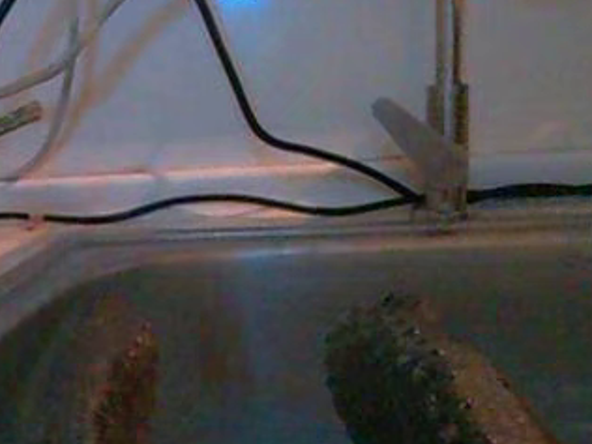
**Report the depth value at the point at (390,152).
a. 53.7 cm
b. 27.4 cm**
a

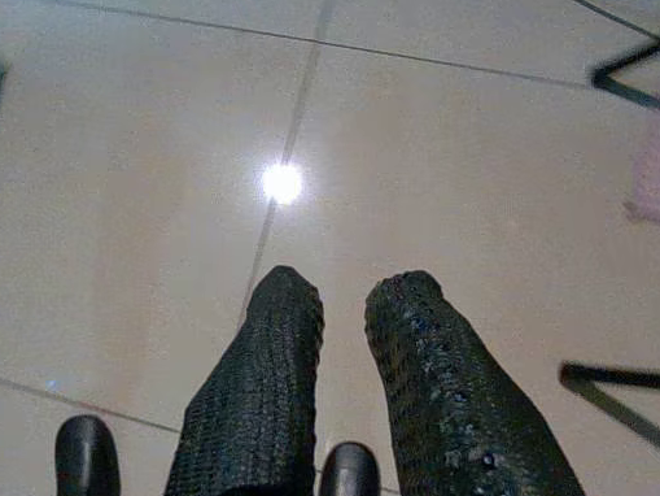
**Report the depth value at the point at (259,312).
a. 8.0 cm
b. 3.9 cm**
a

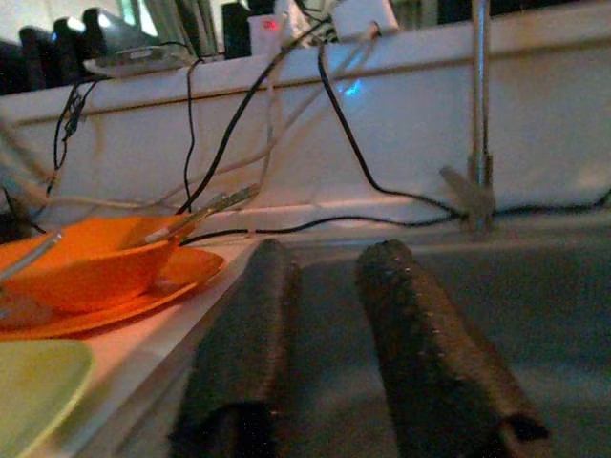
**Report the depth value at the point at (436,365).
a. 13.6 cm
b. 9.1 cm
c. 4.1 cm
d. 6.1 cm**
d

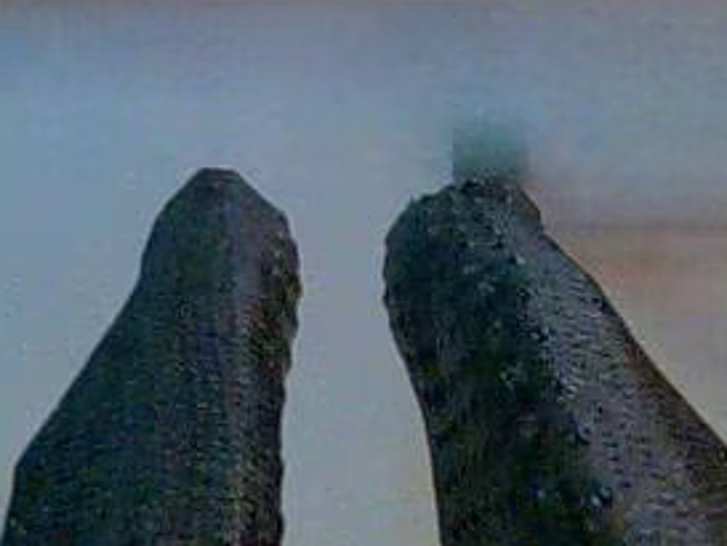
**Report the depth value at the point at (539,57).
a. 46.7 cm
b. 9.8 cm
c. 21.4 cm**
c

